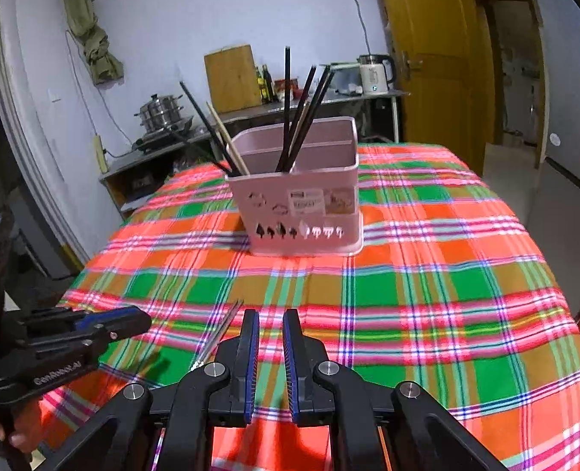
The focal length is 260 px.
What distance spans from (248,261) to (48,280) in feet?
6.874

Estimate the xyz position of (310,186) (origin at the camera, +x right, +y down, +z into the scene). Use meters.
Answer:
(0.021, -0.050, 0.268)

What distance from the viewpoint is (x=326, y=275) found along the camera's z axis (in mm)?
287

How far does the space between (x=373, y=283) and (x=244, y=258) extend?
0.165 m

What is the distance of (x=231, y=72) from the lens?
56.34 inches

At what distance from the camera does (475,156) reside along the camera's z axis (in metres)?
1.649

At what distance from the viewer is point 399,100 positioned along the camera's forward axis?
137.5cm

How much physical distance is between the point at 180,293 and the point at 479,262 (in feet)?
1.195

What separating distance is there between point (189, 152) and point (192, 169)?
73.0 centimetres

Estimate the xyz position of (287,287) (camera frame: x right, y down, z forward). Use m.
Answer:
(-0.002, 0.056, 0.286)

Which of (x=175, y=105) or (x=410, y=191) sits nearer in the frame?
(x=410, y=191)

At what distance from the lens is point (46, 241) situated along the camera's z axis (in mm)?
1228

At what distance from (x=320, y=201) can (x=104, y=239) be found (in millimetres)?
1475

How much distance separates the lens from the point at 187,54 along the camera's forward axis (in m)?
1.342

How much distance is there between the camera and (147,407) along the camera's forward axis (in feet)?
0.178

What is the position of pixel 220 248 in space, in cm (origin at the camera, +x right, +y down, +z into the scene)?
(-9.7, 1.7, 36.1)

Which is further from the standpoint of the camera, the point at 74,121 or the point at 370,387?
the point at 74,121

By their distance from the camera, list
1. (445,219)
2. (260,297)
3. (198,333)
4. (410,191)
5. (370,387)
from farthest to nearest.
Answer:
(410,191) > (445,219) > (260,297) > (198,333) > (370,387)

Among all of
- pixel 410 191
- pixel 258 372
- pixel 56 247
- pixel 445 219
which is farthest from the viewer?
pixel 56 247

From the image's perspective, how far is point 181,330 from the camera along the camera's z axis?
25.7 cm

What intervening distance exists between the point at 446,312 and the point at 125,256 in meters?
0.469

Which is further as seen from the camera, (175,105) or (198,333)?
(175,105)

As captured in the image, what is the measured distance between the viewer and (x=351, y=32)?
138.6 cm
